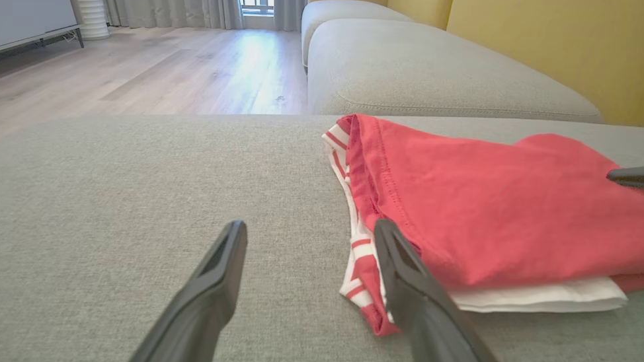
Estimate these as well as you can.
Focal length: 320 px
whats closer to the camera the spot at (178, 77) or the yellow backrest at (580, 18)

yellow backrest at (580, 18)

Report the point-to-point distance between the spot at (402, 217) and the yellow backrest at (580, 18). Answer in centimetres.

89.4

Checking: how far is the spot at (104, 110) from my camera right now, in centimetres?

136.4

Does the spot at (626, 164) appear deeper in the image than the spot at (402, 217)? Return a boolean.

True

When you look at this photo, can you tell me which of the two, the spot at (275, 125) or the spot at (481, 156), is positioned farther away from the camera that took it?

spot at (275, 125)

